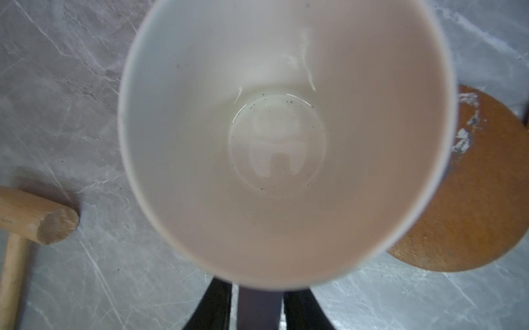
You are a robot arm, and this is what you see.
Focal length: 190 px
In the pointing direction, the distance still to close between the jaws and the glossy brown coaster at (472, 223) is 22 millimeters.
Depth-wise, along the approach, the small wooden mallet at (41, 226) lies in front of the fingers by 38 millimeters.
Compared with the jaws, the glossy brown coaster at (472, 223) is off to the right.
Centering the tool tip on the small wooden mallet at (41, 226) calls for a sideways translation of 158 millimeters to the left.
